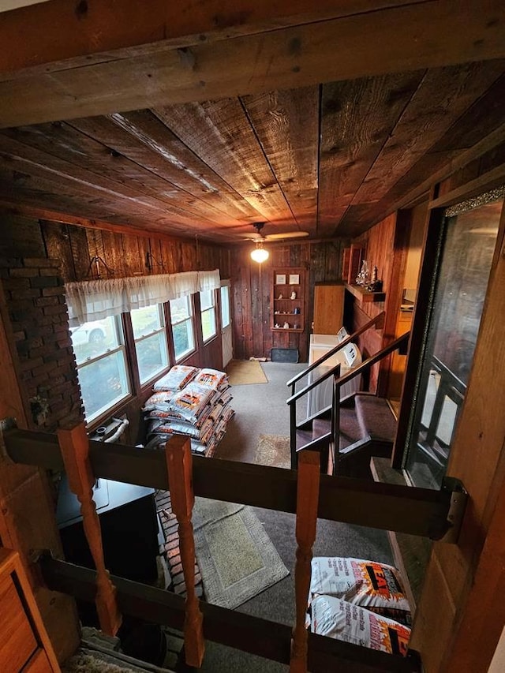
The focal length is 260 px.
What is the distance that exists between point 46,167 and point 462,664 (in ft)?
6.03

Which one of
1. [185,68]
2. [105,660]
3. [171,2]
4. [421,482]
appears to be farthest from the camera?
[421,482]

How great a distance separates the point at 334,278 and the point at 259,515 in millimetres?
4567

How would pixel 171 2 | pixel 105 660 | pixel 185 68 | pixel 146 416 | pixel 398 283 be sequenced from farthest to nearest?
1. pixel 146 416
2. pixel 398 283
3. pixel 105 660
4. pixel 185 68
5. pixel 171 2

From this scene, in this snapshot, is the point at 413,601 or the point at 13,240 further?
the point at 13,240

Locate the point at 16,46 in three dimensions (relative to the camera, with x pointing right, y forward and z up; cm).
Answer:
(-43, 48, 53)

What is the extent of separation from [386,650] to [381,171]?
2092 mm

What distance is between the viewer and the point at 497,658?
1.57 feet

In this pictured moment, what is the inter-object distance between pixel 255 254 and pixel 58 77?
3.32 meters

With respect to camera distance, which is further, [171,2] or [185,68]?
[185,68]

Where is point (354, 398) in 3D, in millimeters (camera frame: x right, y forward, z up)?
(1091, 2801, -657)

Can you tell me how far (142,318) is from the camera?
313 cm

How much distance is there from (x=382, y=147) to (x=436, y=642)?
4.74ft

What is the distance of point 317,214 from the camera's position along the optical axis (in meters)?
2.42

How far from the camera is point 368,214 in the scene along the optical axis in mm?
2525

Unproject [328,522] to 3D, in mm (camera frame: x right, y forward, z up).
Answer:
(689, 2373, -1684)

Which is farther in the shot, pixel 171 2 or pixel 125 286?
pixel 125 286

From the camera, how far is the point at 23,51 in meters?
0.48

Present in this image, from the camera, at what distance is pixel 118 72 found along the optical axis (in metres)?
0.52

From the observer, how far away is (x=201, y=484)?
0.54 meters

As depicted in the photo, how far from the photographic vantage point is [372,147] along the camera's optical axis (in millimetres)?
1031

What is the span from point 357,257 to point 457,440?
382 centimetres

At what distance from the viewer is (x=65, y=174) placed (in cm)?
115
